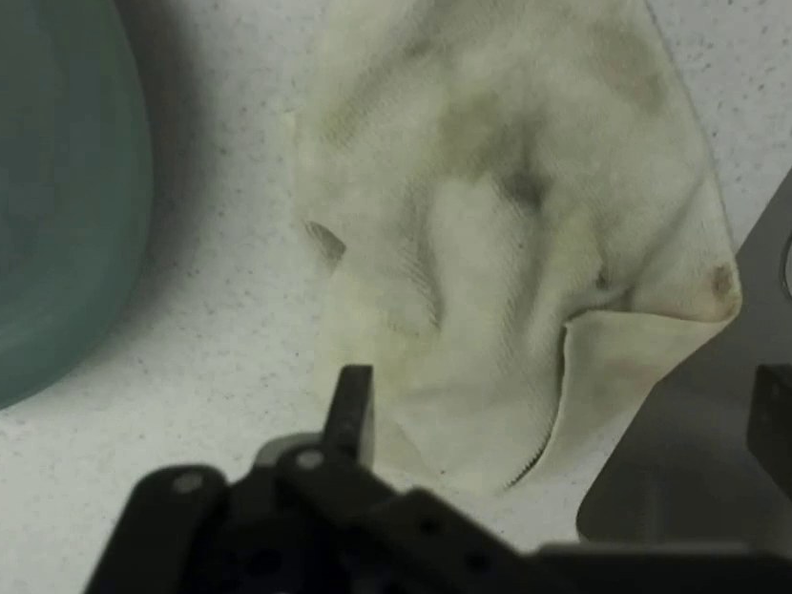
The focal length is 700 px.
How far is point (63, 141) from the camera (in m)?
0.24
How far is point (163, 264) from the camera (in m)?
0.27
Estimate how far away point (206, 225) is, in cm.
26.3
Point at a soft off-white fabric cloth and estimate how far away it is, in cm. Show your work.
Position in the image: (511, 202)
Opposite edges: (308, 233), (719, 193)
Span in the image = sqrt((719 - 308)^2 + (233 - 193)^2) = 413 px
Actual span ≈ 15.0 cm
Depth = focal length * actual span / span in the image = 700 * 15.0 / 413 = 25.4 cm
